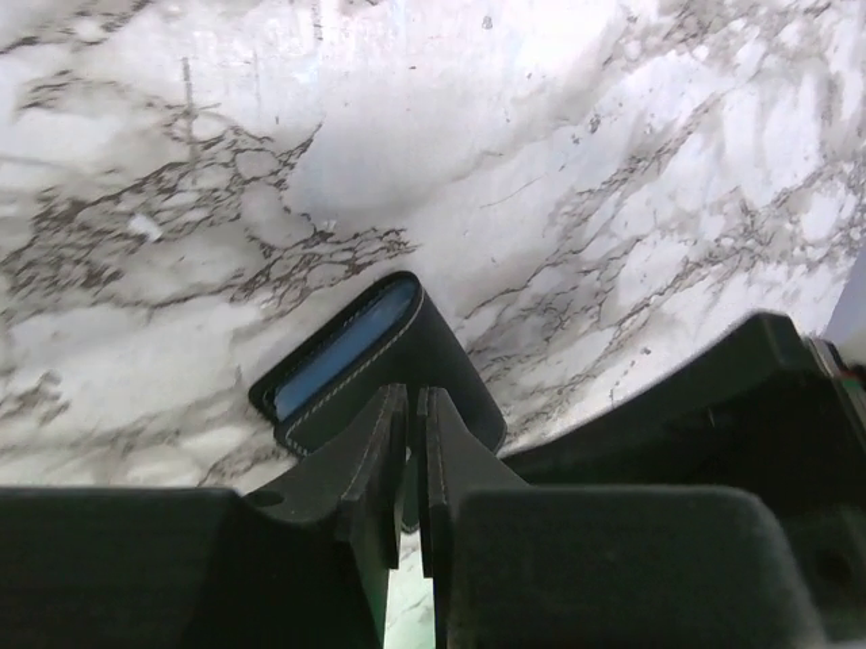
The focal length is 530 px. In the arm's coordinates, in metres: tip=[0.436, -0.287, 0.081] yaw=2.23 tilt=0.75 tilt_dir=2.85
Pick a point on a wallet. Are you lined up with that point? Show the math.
Wallet: pixel (393, 337)
Where the gripper would land if lowered straight down: (322, 327)
Gap right in the image ≈ 0.017 m
Gap up in the image ≈ -0.002 m
Image right, in the arm's axes = (cos(yaw), sin(yaw)) = (cos(2.23), sin(2.23)) = (-0.612, 0.790)
Image up, in the arm's axes = (-sin(yaw), cos(yaw)) = (-0.790, -0.612)
Move = gap right × image right + gap up × image up = 0.017 × (-0.612, 0.790) + (-0.002) × (-0.790, -0.612) = (-0.009, 0.015) m
Goal = tip + move = (0.436, -0.287) + (-0.009, 0.015) = (0.427, -0.272) m
Length of the move = √((-0.009)² + 0.015²) = 0.017 m
Lined up (within 0.02 m)? 0.017 < 0.02, so yes
